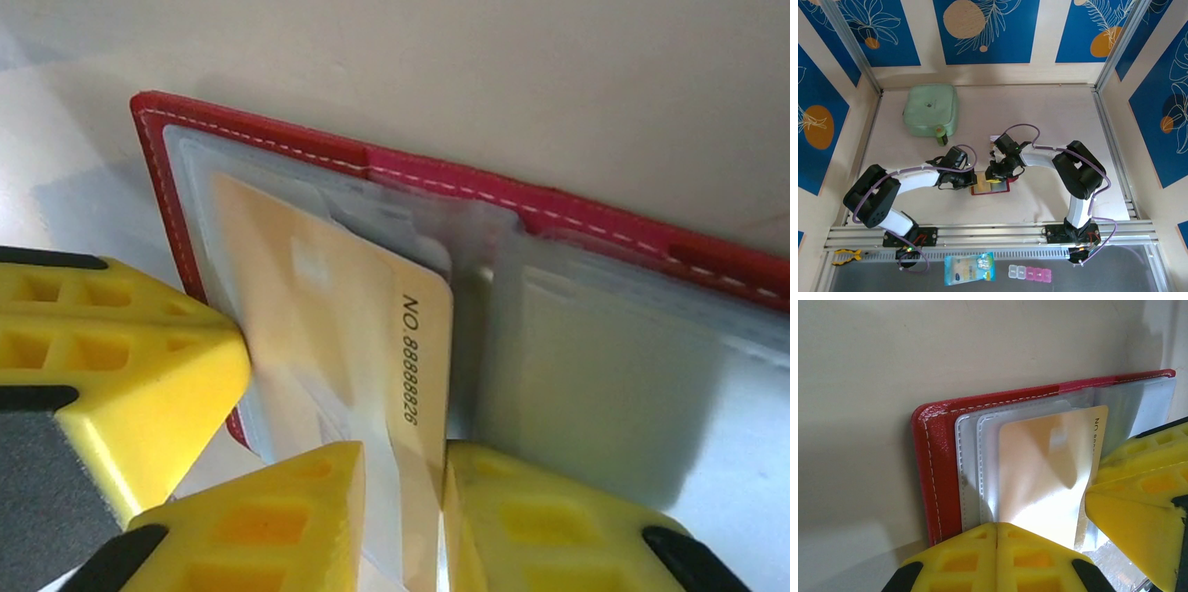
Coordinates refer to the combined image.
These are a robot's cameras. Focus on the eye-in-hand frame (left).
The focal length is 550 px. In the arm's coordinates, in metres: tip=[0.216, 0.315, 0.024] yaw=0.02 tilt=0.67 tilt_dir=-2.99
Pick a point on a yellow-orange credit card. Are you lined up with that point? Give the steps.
Yellow-orange credit card: at (330, 316)
Going straight down, the gripper lands at: (408, 462)
Error right in the picture ≈ -0.018 m
Error up in the picture ≈ 0.023 m
Picture right, in the arm's axes = (cos(yaw), sin(yaw)) = (cos(0.02), sin(0.02)) = (1.000, 0.020)
Picture up, in the arm's axes = (-sin(yaw), cos(yaw)) = (-0.020, 1.000)
Move = error right × picture right + error up × picture up = -0.018 × (1.000, 0.020) + 0.023 × (-0.020, 1.000) = (-0.018, 0.023) m
Target = tip + move = (0.216, 0.315) + (-0.018, 0.023) = (0.198, 0.338) m
Distance to move = √((-0.018)² + 0.023²) = 0.029 m
Lined up (within 0.02 m)? 0.029 ≥ 0.02, so no
